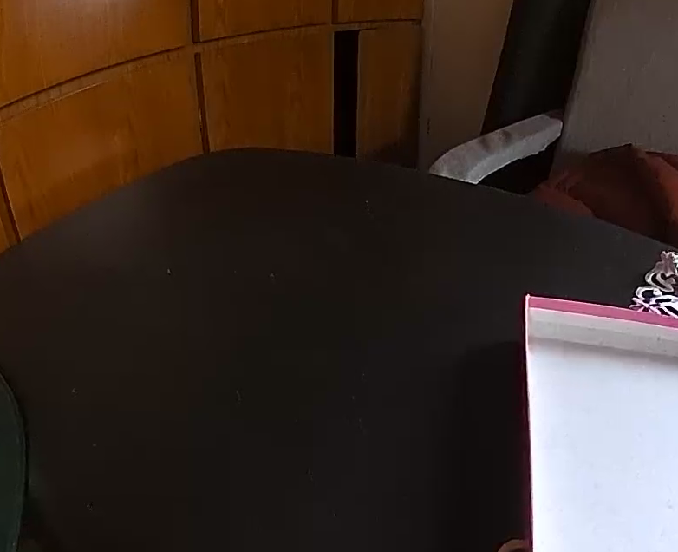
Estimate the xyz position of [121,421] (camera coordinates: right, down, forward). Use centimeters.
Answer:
(-14.0, 8.3, 31.1)

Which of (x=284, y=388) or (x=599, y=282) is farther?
(x=599, y=282)

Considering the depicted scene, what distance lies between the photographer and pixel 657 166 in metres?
0.76

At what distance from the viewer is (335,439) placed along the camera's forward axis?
27.9 centimetres

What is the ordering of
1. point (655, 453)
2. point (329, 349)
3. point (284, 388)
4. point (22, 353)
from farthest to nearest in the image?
point (22, 353) > point (329, 349) > point (284, 388) > point (655, 453)

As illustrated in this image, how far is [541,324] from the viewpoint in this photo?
1.096 ft

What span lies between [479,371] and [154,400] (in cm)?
20.9

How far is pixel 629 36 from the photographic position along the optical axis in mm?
888

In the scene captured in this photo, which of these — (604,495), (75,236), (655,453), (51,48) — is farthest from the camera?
(51,48)

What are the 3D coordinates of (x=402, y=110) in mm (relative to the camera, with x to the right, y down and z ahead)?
(157, -465, 1427)

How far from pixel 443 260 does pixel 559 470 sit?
0.779ft

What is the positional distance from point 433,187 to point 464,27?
3.236 feet

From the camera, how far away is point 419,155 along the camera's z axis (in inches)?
61.66

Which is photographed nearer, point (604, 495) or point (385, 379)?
point (604, 495)

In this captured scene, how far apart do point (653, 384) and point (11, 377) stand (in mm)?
475

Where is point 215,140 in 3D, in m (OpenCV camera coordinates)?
(-0.235, -0.265, 0.976)

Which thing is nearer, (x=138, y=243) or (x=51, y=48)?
(x=138, y=243)

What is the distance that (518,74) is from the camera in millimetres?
1103

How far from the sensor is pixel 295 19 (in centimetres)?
102.6

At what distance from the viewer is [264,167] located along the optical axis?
2.316 feet

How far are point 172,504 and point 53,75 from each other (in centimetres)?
68.4

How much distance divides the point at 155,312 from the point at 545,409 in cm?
30.2

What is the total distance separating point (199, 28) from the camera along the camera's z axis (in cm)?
85.5
